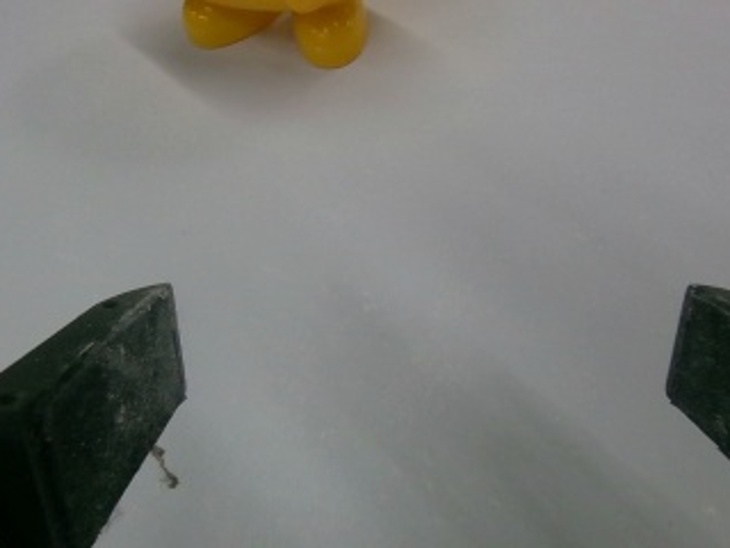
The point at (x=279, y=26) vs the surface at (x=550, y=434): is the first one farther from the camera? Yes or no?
yes
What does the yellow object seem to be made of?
It seems to be made of glossy plastic.
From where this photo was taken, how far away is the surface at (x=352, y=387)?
around 5.6 inches
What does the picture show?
A gripper's two dark jaws are open over a pale, smooth surface, with the bottom of a shiny yellow object visible at the top edge.
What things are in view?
Two dark gripper jaws, part of a shiny yellow object, a small bit of debris and a pale surface.
